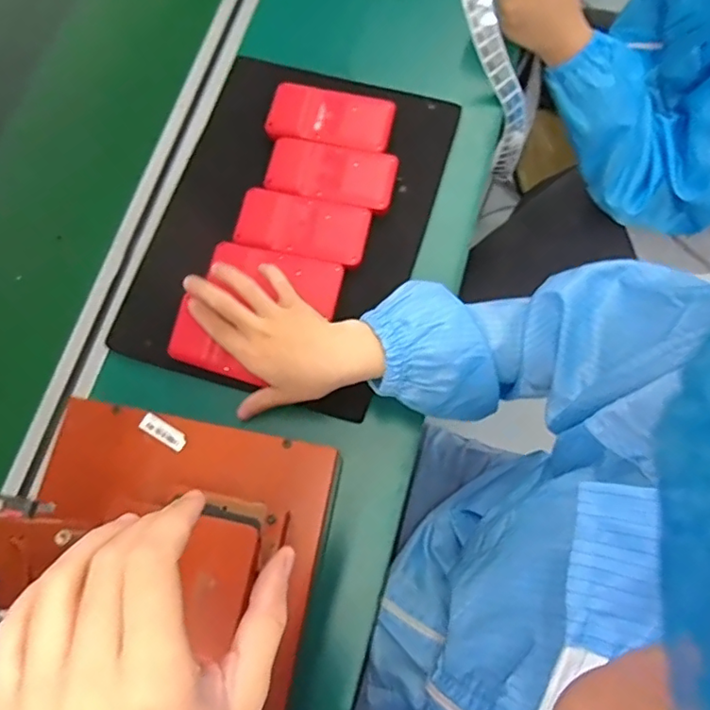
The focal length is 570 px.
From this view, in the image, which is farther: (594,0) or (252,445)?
(594,0)

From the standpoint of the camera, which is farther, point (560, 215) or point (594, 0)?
point (594, 0)

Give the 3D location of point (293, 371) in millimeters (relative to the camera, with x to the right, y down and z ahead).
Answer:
(-49, 13, 452)

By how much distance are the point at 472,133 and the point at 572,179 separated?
8.78 inches

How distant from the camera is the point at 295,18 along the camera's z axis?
62.6 cm

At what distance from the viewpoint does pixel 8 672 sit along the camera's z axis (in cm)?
18.3

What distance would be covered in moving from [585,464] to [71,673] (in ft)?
0.893

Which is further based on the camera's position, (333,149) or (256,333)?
(333,149)

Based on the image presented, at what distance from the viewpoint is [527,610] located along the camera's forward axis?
11.29 inches

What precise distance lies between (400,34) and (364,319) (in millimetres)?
367

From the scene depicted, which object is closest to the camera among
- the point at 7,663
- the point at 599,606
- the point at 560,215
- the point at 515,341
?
the point at 7,663

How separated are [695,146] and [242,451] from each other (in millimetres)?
566

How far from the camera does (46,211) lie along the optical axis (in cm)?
58.5

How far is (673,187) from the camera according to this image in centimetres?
64.0

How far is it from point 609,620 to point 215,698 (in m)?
0.150

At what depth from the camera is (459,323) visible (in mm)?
430

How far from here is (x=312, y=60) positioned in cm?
61.6

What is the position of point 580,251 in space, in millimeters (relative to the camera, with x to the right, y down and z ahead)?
(326, -150, 823)

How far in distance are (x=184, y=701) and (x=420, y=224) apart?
1.537 feet

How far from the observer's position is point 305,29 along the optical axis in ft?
2.039

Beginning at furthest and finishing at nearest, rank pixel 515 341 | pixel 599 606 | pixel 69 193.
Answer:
pixel 69 193 > pixel 515 341 > pixel 599 606

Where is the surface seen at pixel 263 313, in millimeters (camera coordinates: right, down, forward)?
(-74, -33, 462)

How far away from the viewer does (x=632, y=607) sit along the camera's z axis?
21.9cm
